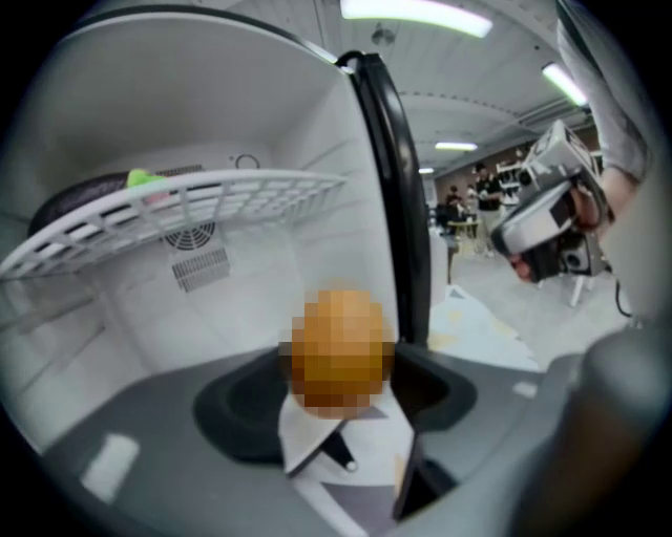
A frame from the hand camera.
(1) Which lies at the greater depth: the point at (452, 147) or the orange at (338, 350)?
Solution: point at (452, 147)
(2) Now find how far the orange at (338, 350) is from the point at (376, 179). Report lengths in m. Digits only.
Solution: 0.185
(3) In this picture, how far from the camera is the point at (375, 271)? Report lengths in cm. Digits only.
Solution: 21.1
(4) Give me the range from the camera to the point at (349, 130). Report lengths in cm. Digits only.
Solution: 16.0
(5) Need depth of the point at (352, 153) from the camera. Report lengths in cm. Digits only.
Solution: 17.1
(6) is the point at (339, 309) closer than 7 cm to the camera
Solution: no
